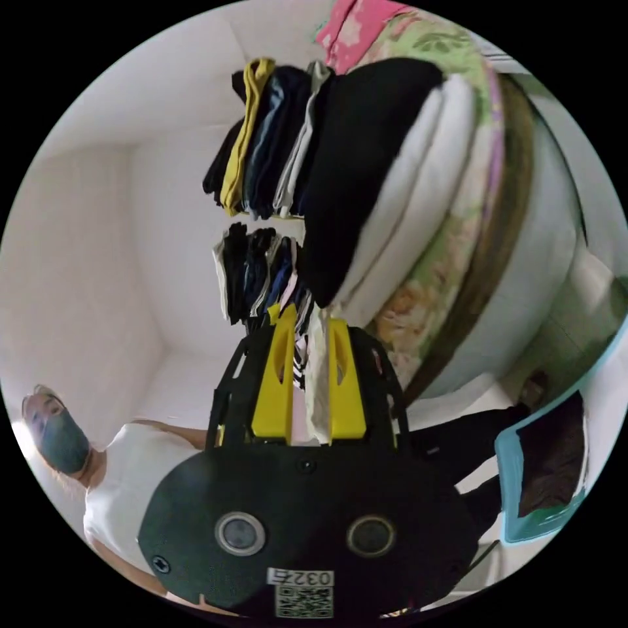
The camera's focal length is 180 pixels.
**Question:** What's the distance from my viewpoint to the surface at [165, 319]?
**Answer:** 1.77 m.

**Question:** Of the surface at [201, 390] and the surface at [400, 364], which has the smaller depth?
**Answer:** The surface at [400, 364].

**Question:** Give me the depth of the surface at [212, 347].
**Answer:** 2.01 m.

